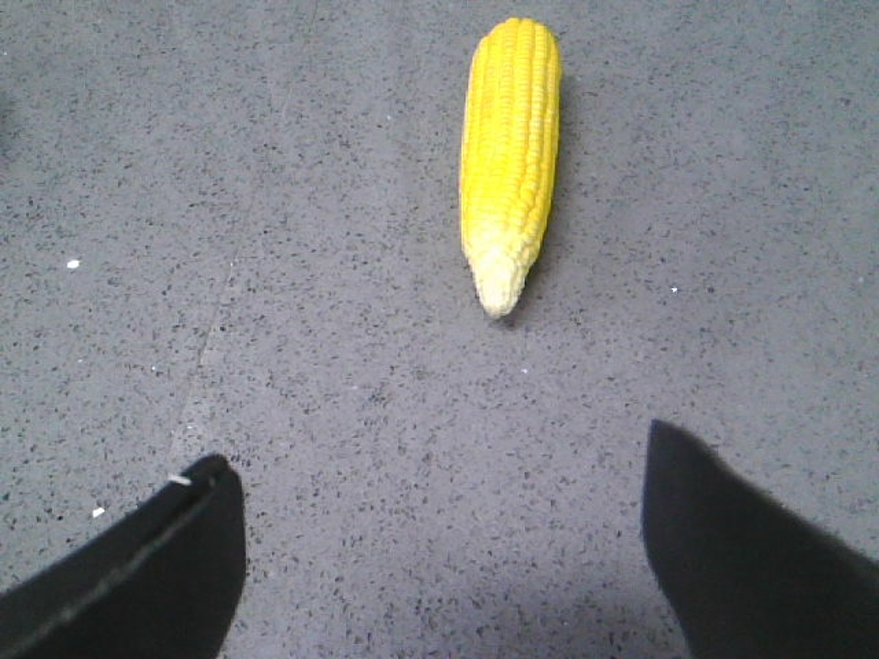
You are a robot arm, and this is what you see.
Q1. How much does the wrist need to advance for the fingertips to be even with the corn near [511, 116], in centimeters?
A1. Around 24.8 cm to go.

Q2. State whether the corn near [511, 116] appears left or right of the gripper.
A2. From what I can see, right.

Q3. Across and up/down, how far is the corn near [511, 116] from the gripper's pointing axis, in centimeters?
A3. It's 3.3 cm to the right and 4.5 cm up in the gripper's frame.

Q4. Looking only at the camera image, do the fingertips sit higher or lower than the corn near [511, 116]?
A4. The fingertips are lower in the camera image.

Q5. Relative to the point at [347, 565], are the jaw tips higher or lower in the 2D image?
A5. In the 2D image, the jaw tips appear higher than the point at [347, 565].

